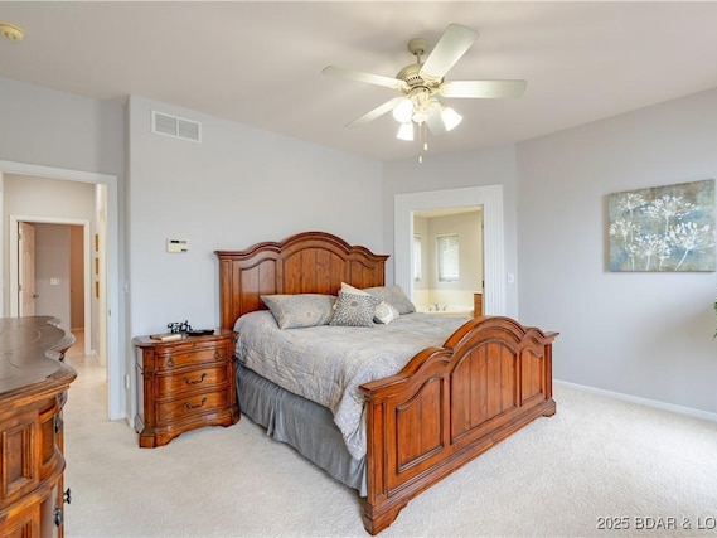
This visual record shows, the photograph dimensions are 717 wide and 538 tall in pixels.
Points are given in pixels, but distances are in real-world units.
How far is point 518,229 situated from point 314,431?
127 inches

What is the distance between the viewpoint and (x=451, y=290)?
26.0 feet

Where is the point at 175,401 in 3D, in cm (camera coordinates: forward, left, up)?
(289, 139, -101)

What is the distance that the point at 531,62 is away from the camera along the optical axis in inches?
101

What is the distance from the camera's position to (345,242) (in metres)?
4.58

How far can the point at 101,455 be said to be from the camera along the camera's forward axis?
270 centimetres

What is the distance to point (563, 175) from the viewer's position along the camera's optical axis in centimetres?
389

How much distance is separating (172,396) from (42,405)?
2.19 m

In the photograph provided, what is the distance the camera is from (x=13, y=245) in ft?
16.4

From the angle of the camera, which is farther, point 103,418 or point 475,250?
point 475,250

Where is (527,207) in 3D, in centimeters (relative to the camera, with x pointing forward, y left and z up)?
(417, -195, 71)

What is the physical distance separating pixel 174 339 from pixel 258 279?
42.2 inches

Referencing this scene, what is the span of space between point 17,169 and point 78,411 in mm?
2145

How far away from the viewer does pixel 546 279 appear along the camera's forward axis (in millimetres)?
4047

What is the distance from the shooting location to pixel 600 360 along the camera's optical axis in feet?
12.0

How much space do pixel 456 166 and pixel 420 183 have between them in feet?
1.68

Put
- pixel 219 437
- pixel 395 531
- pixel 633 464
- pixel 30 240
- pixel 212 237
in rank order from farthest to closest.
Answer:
pixel 30 240 → pixel 212 237 → pixel 219 437 → pixel 633 464 → pixel 395 531

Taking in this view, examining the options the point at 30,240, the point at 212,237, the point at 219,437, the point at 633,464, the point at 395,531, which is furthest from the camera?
the point at 30,240

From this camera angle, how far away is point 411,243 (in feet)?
16.2

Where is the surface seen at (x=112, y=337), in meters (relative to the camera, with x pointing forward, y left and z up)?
(3.33, 2.15, -0.60)

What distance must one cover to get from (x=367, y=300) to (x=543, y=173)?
97.3 inches

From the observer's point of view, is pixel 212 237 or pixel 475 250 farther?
pixel 475 250

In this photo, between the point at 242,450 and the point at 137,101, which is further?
the point at 137,101
